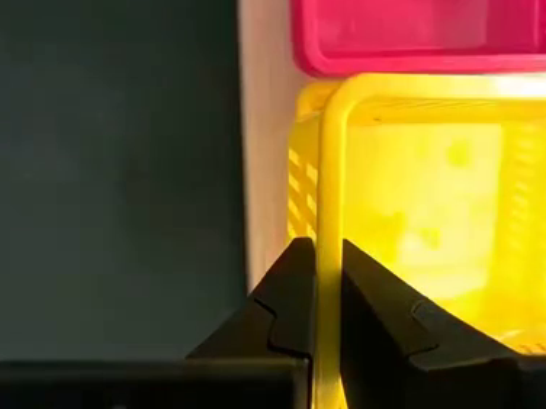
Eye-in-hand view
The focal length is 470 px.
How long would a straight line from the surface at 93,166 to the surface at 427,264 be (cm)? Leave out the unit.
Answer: 17.8
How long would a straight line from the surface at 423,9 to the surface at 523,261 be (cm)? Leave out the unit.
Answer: 13.4
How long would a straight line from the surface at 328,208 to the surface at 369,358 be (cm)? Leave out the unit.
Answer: 2.5
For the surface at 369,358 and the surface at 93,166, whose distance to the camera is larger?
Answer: surface at 93,166
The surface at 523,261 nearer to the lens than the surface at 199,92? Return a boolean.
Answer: true
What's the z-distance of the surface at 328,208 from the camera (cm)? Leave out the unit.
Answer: 8.1
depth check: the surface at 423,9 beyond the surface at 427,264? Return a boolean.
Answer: true
